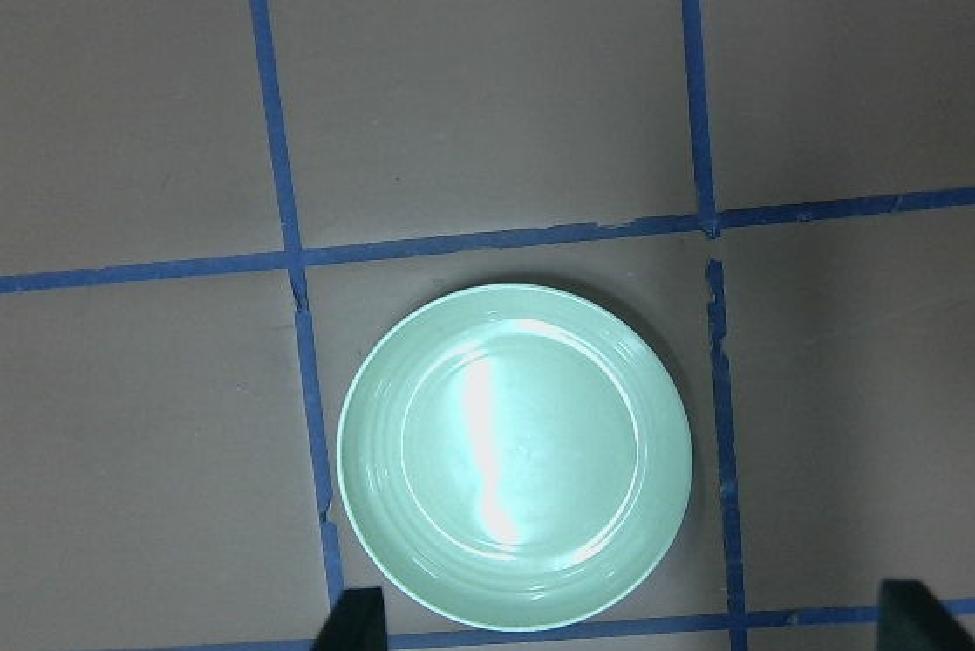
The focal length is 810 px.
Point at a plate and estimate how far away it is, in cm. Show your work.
Location: (513, 461)
Opposite edges: (335, 459), (691, 459)
Apparent size = 691 − 335 = 356 px
True size ≈ 20.8 cm
Depth = focal length × true size ÷ apparent size = 810 × 20.8 ÷ 356 = 47.3 cm
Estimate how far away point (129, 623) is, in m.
0.511
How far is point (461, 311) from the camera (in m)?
0.469
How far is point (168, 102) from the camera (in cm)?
46.9
